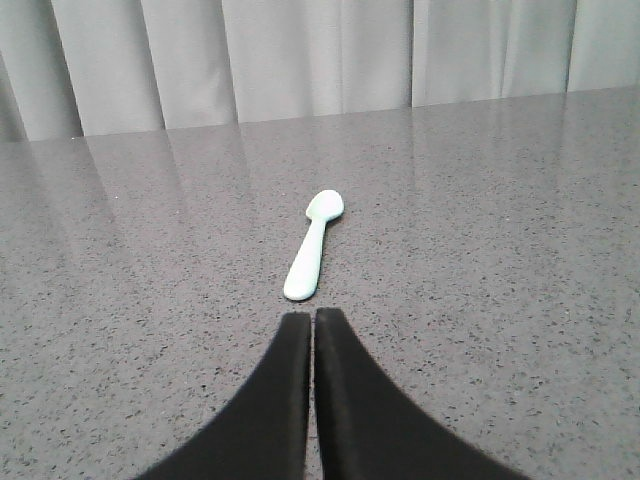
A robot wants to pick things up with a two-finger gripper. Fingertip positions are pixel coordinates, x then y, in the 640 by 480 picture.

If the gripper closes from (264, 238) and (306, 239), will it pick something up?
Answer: No

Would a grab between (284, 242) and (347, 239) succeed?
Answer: Yes

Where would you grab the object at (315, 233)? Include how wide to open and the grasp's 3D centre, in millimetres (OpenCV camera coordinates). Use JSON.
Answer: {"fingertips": [[294, 242], [338, 243]], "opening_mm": 36, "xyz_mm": [7, 18, 392]}

